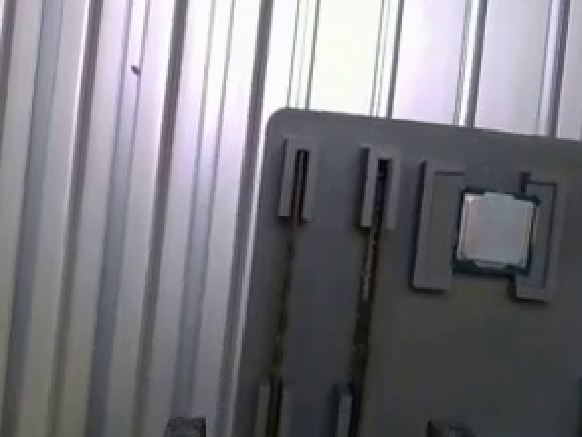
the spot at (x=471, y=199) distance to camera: 0.360 m.
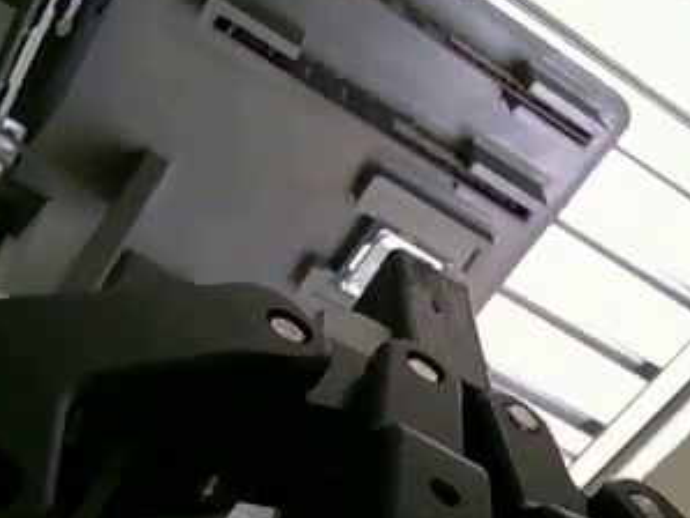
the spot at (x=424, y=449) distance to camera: 0.096 m.
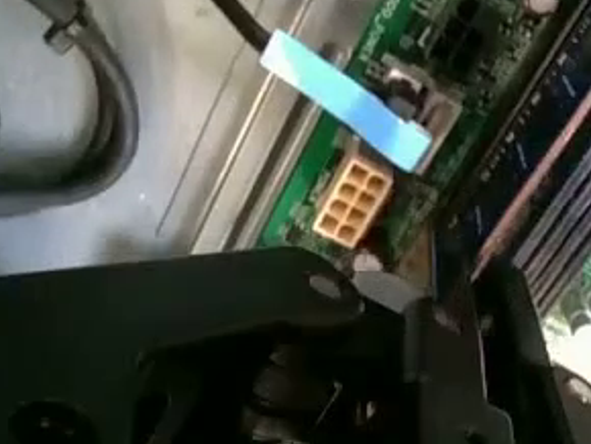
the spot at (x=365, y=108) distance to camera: 0.156 m.
